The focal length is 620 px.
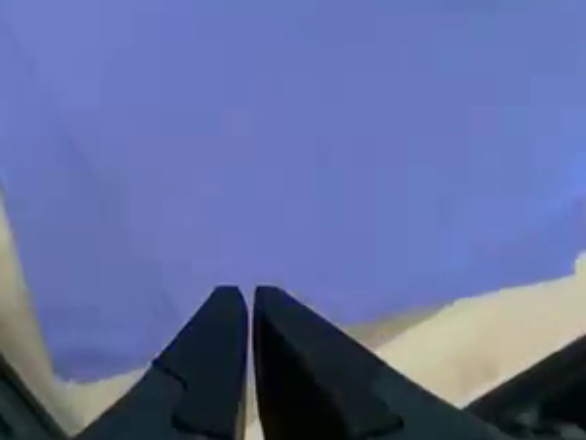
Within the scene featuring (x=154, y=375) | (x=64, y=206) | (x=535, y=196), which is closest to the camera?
(x=154, y=375)

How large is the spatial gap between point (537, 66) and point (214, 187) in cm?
14.5

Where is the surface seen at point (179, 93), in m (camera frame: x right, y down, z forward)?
(-0.045, -0.050, 0.244)

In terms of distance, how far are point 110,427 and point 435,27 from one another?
0.783 ft

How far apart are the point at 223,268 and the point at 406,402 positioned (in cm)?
20.6

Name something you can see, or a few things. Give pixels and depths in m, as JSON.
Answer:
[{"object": "purple sheets", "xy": [289, 89], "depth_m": 0.254}]

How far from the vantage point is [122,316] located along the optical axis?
26.4 centimetres

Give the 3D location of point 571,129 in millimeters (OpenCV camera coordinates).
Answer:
(120, -40, 292)

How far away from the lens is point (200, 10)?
9.33 inches

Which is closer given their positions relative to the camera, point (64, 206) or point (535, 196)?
point (64, 206)

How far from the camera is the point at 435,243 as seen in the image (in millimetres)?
291

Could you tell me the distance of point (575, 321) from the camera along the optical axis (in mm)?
322

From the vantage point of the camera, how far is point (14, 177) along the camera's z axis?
23.6 cm

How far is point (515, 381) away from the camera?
12.73 inches

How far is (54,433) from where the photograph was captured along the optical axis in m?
0.26

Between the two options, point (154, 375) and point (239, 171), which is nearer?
point (154, 375)

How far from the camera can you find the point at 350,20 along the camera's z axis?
25.3 cm

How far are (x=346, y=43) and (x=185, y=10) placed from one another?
6.6 cm
